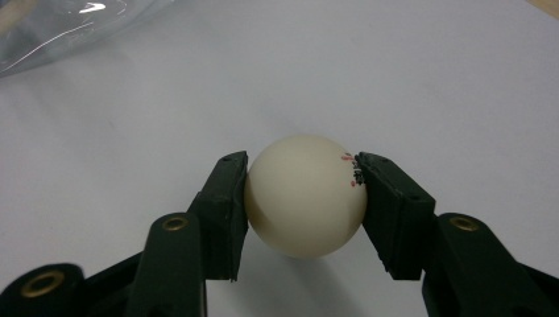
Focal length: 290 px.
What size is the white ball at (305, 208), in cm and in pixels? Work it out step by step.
Actual size ~ 3.5 cm
Edge pixels: (305, 135), (305, 256)
Size in pixels = 256 - 135 = 121 px
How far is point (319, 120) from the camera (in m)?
0.17
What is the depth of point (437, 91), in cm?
18.0
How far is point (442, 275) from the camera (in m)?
0.06
